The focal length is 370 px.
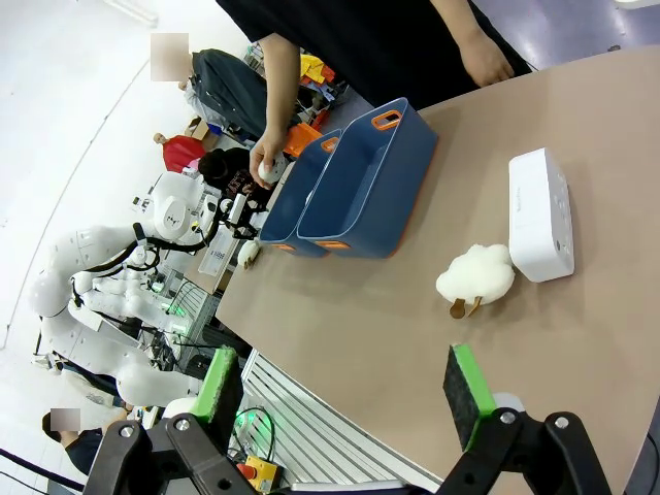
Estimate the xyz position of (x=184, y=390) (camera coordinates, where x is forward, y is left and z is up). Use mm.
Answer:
(937, 407, -376)

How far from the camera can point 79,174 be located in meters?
3.686

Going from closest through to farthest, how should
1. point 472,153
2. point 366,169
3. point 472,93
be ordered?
point 472,153
point 472,93
point 366,169

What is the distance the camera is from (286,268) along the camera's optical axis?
90.5 cm

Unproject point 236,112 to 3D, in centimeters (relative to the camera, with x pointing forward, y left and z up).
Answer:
(196.4, 53.1, 80.2)

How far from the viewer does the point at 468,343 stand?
0.396 m

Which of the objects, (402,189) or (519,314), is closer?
(519,314)

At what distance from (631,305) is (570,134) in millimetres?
242

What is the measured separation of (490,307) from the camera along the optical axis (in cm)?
39.5

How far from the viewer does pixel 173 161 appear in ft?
14.982

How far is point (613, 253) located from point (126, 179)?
4.742m

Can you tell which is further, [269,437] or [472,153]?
[269,437]

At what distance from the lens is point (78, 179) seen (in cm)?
368.3

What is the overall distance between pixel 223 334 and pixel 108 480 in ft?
8.554

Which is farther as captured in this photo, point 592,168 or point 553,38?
point 553,38

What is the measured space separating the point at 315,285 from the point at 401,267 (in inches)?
9.38

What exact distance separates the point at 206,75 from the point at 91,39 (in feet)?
11.045

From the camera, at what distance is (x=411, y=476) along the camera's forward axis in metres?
0.493

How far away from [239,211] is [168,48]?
4.251 metres

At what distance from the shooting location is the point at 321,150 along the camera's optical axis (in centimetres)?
89.7

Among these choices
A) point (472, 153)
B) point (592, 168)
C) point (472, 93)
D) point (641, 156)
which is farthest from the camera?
point (472, 93)

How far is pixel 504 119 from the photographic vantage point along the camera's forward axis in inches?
19.90

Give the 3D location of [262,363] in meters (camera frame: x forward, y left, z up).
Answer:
(1.088, 0.207, -0.329)
